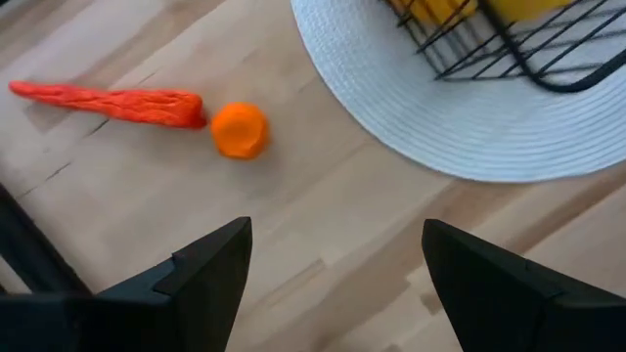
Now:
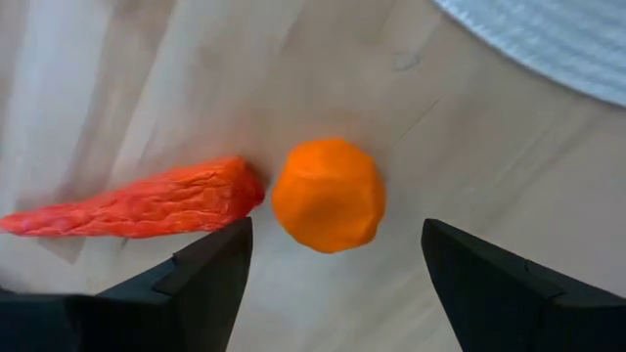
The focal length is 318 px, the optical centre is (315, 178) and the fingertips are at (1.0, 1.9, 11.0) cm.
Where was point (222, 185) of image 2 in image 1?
[190, 102]
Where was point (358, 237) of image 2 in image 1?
[247, 149]
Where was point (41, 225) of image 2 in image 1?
[48, 93]
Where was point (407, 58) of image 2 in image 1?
[297, 88]
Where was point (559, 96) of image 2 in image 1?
[356, 126]
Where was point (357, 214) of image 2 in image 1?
[250, 135]
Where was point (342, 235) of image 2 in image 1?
[240, 146]
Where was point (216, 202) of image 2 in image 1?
[182, 110]
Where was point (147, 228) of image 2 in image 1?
[128, 114]
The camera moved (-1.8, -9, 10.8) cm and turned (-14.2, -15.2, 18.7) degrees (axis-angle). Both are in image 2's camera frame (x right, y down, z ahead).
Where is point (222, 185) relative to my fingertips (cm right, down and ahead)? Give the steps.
Same point in image 1: (190, 102)
Lens distortion: small
Corrected for the turn = (190, 102) rotated by (14.2, 15.2, -18.7) degrees = (243, 55)
Parallax in y = 55 - 185 = -130 px
Pixels from centre = 55 - 178 = -123 px
Depth = (focal length * move down - pixels from centre * move ahead) / parallax = (318 * (-9) - (-123) * 10.8) / (-130) = (-2862 - (-1328.4)) / (-130) = -1533.6 / (-130) = 11.8 cm
Right of the camera = (x - centre x) * depth / focal length = (222 - 315) * 11.8 / 318 = -3.5 cm
Down from the camera = (y - centre y) * depth / focal length = (185 - 178) * 11.8 / 318 = 0.3 cm
Offset = (right, down, depth) - fingertips = (-3.5, 0.3, 11.8) - (1.0, 1.9, 11.0) = (-4.5, -1.6, 0.8) cm
Would the fingertips close on that exact spot? maybe
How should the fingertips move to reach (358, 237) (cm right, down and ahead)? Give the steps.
Same point in image 1: (247, 149)
Lens distortion: small
Corrected for the turn = (247, 149) rotated by (14.2, 15.2, -18.7) degrees = (311, 79)
Parallax in y = 79 - 237 = -158 px
Pixels from centre = 79 - 178 = -99 px
Depth = (focal length * move down - pixels from centre * move ahead) / parallax = (318 * (-9) - (-99) * 10.8) / (-158) = (-2862 - (-1069.2)) / (-158) = -1792.8 / (-158) = 11.3 cm
Right of the camera = (x - centre x) * depth / focal length = (358 - 315) * 11.3 / 318 = 1.5 cm
Down from the camera = (y - centre y) * depth / focal length = (237 - 178) * 11.3 / 318 = 2.1 cm
Offset = (right, down, depth) - fingertips = (1.5, 2.1, 11.3) - (1.0, 1.9, 11.0) = (0.5, 0.2, 0.3) cm
Would the fingertips close on that exact spot? yes
